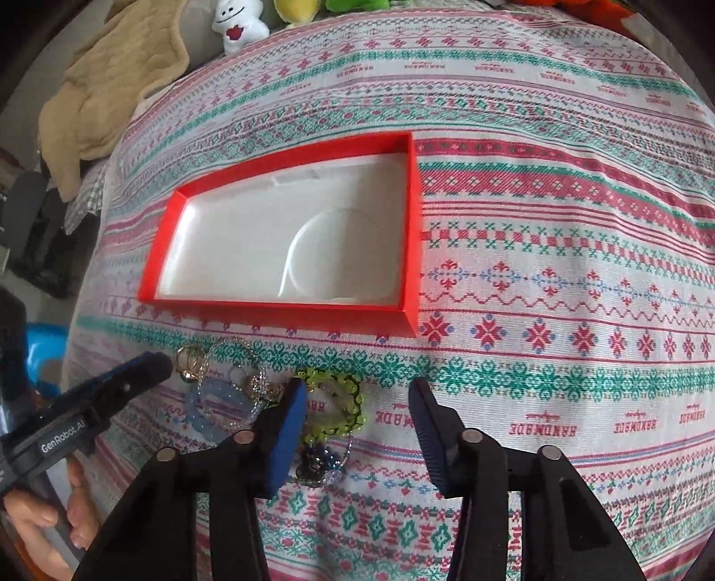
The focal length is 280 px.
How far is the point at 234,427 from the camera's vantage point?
166mm

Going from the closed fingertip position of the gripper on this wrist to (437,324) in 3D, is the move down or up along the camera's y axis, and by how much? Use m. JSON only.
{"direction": "up", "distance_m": 0.031}

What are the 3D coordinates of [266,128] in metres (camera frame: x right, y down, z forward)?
(-0.086, -0.174, 0.206)

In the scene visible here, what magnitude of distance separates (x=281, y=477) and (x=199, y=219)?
18.2 centimetres

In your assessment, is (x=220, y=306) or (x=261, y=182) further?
(x=261, y=182)

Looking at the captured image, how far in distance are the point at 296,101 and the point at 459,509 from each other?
35.4 cm

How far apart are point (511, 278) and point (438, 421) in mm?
95

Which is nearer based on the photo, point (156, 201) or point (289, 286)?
point (289, 286)

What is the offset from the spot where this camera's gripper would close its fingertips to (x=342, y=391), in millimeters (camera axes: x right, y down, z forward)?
(-10, 7, 20)

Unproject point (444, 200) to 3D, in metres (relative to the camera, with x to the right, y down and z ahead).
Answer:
(0.056, -0.073, 0.162)

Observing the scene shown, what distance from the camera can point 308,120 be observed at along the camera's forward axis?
0.624 ft

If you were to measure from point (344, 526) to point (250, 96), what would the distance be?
0.443 metres

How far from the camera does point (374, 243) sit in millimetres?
125

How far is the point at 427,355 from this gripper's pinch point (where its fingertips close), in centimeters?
4.0

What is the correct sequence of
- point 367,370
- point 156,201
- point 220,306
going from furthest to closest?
1. point 156,201
2. point 367,370
3. point 220,306

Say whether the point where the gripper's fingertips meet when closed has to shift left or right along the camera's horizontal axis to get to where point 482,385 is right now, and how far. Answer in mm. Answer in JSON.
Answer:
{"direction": "right", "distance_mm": 63}

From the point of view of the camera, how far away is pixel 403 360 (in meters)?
0.146

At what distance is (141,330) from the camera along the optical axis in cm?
19.8

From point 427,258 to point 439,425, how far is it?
10.2 cm

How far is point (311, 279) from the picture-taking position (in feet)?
0.444

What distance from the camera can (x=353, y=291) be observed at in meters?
0.124

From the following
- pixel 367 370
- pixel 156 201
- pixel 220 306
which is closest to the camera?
pixel 220 306

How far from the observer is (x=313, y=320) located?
13.0cm

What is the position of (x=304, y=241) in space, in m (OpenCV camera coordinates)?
(-0.029, -0.039, 0.142)

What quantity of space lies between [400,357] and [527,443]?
8.7cm

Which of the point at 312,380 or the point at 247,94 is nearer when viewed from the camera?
the point at 312,380

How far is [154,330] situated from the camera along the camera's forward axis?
0.643ft
